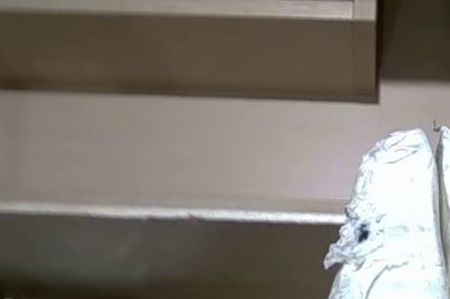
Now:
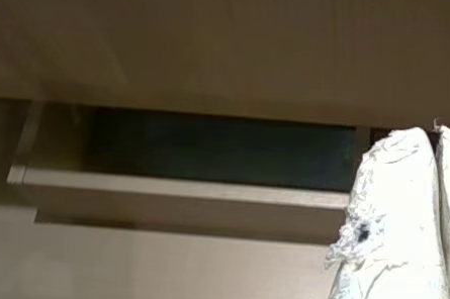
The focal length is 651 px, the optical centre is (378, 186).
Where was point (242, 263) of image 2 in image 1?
[212, 129]
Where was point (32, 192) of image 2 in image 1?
out of view
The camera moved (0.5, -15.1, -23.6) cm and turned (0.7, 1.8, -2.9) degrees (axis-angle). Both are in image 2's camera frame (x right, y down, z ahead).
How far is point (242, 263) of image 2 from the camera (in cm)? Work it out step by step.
Match in image 1: (212, 129)
Lens distortion: small
Without the rotation = (212, 129) rotated by (-0.7, -1.8, 2.9) degrees = (193, 128)
Disparity in y = 128 - 263 = -135 px
Pixels from centre = 128 - 186 = -58 px
Depth = (focal length * move down - pixels from centre * move ahead) / disparity = (651 * (-15.1) - (-58) * (-23.6)) / (-135) = (-9830.1 - 1368.8) / (-135) = -11198.9 / (-135) = 83.0 cm
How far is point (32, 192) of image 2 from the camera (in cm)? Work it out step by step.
Match in image 1: out of view, so can't triangulate
Estimated depth ~ 74.4 cm
